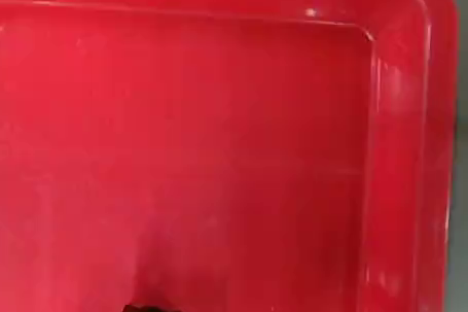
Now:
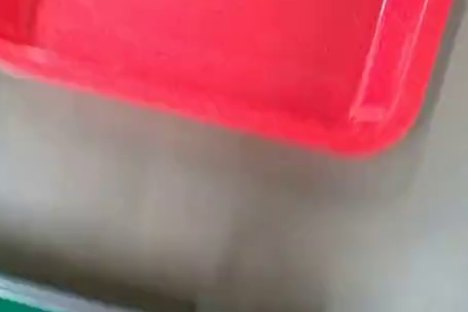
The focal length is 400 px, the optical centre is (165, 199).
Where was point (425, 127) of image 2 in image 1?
out of view
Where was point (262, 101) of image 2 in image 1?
out of view
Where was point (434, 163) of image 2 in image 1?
out of view
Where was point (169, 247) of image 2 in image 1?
out of view
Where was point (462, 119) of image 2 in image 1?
out of view
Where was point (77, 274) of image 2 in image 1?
out of view
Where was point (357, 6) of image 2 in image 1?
out of view
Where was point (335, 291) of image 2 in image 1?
out of view
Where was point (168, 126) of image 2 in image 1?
out of view
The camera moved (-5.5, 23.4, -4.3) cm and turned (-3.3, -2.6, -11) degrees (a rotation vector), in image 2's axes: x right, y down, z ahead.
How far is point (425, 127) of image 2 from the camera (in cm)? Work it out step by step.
In image 1: out of view, so can't triangulate
Depth ≈ 24.8 cm
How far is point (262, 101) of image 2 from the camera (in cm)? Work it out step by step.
In image 1: out of view, so can't triangulate
Depth ≈ 25.0 cm
